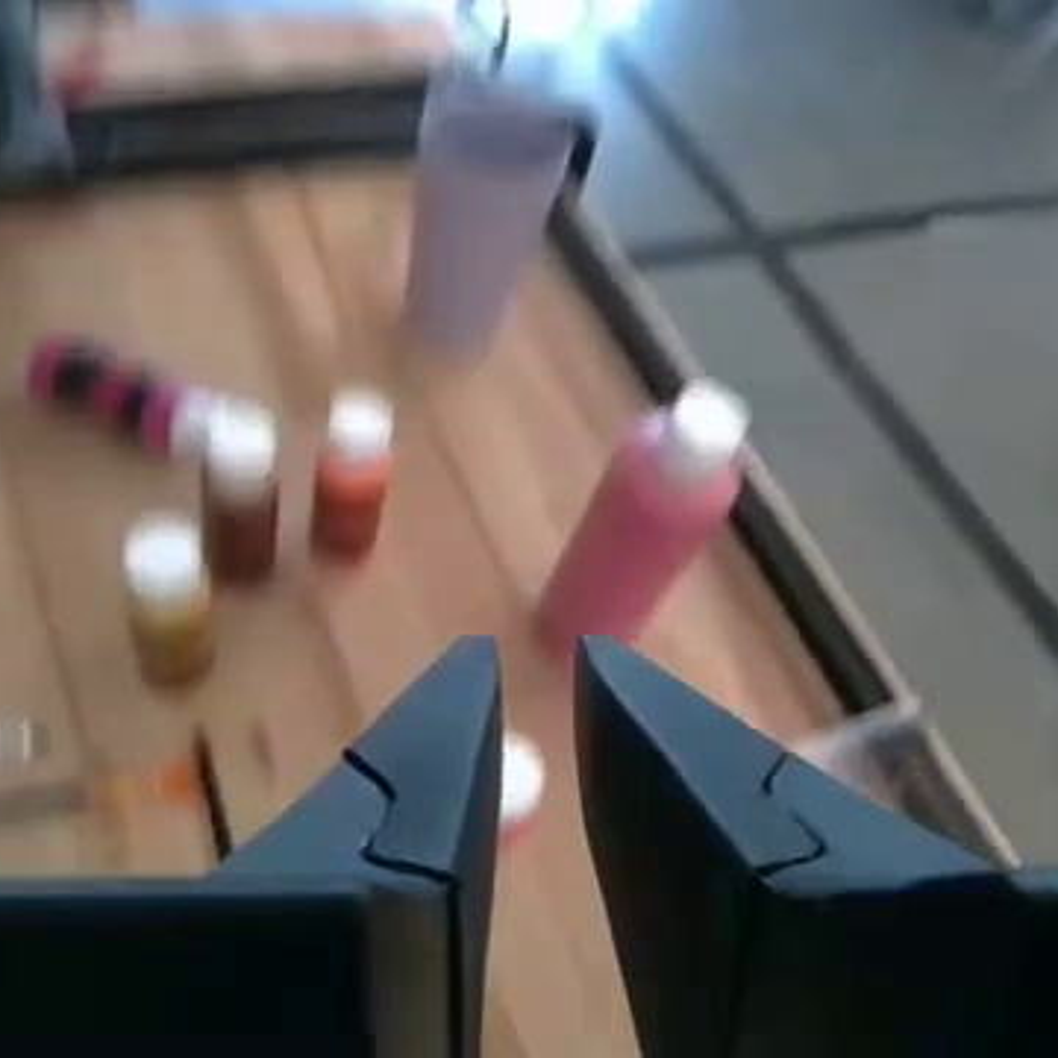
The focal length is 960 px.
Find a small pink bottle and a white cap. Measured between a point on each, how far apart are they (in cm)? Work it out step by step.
Small pink bottle: at (662, 498), depth ≈ 36.4 cm
White cap: at (709, 415), depth ≈ 34.7 cm
Difference across the image ≈ 3.3 cm
Depth difference = 36.4 - 34.7 = 1.7 cm
Total distance = √(difference across the image² + depth difference²) = √(3.3² + 1.7²) = 3.7 cm
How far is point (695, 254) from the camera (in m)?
2.033
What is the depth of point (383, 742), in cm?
7.8
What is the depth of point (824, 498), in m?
1.718
